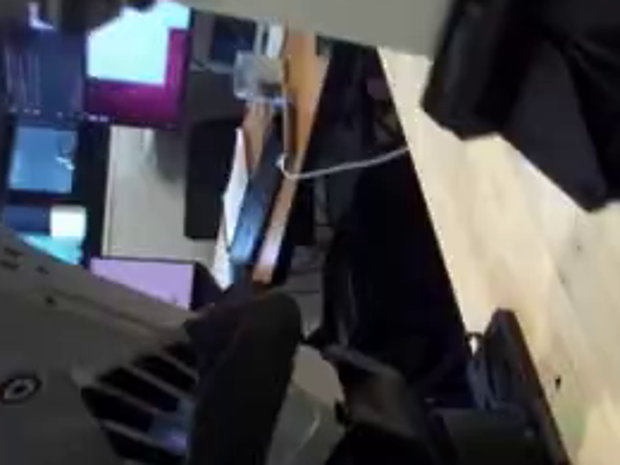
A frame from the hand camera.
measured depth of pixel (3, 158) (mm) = 3455
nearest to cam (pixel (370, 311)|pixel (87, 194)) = pixel (370, 311)
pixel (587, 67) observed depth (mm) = 269
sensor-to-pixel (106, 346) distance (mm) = 408
